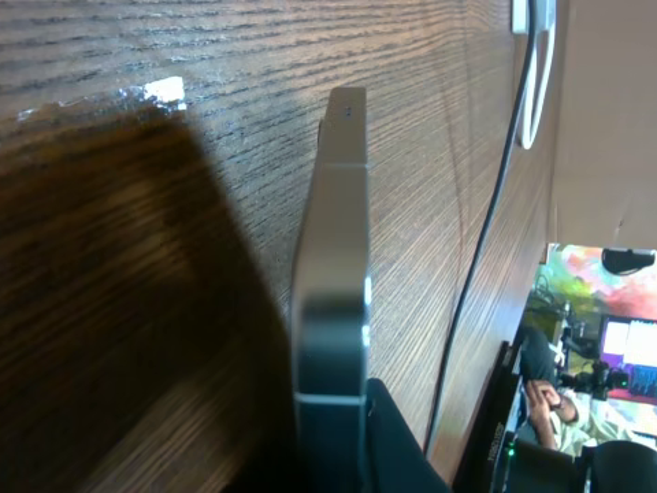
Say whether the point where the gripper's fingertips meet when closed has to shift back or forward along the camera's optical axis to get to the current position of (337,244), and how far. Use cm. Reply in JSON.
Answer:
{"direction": "back", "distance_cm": 3.3}

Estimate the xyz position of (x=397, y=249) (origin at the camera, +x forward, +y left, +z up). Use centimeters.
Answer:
(19.8, -3.1, -0.2)

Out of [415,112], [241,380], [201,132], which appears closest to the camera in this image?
[201,132]

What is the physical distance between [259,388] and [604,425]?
7.534ft

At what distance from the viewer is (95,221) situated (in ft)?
0.26

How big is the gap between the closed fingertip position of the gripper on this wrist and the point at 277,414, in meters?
0.05

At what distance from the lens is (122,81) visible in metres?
0.08

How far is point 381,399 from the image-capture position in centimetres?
8.2

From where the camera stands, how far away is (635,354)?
83.19 inches

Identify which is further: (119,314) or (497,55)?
(497,55)

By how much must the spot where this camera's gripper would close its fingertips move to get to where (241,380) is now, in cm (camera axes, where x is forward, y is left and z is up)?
(2.3, 2.4, -0.1)

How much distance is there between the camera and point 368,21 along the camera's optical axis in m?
0.15

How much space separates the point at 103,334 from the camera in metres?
0.08

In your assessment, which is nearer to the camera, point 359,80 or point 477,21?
point 359,80

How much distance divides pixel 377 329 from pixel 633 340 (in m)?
2.45

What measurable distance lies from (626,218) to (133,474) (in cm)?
84.4

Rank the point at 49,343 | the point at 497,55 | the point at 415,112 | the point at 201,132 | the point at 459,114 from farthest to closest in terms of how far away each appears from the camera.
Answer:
the point at 497,55 > the point at 459,114 > the point at 415,112 > the point at 201,132 > the point at 49,343

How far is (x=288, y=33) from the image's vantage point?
116 mm

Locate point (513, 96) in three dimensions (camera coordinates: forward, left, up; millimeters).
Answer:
(373, -158, 128)

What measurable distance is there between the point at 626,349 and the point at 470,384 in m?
2.23

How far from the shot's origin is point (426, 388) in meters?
0.27

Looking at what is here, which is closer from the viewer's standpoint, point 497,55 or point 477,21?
point 477,21

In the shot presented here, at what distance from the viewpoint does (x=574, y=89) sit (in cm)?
69.4

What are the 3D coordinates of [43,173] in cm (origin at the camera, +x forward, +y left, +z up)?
(7.0, 4.5, 1.2)

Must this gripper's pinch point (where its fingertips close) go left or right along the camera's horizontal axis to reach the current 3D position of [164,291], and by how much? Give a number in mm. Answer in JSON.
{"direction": "left", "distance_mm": 35}

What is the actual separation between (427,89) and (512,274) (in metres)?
0.36
